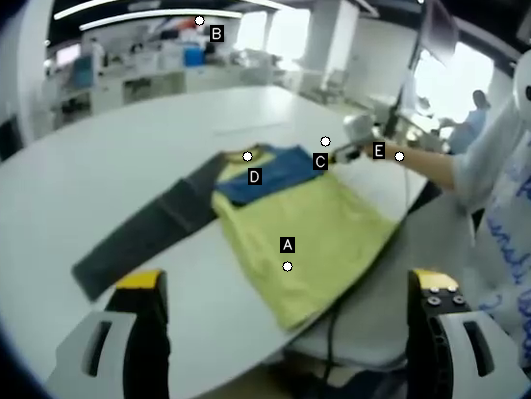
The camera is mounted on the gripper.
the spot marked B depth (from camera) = 383.9 cm.
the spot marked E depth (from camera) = 39.7 cm.
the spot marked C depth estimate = 70.5 cm.
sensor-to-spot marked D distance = 55.2 cm.
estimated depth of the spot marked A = 31.7 cm.
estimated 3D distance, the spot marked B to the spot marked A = 642.8 cm.
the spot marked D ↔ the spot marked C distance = 32.1 cm.
